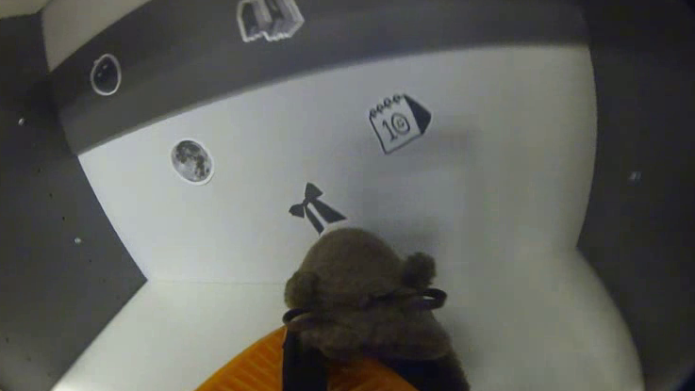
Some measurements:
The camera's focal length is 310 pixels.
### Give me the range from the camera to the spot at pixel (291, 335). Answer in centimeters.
About 11.5 centimeters.

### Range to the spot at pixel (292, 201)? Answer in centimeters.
About 23.2 centimeters.

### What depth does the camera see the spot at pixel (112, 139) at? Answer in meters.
About 0.219 meters.

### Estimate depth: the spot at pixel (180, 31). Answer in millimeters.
About 172 millimeters.

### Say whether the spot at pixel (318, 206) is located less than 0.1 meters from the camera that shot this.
Nope.

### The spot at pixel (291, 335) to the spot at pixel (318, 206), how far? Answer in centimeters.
About 13.1 centimeters.

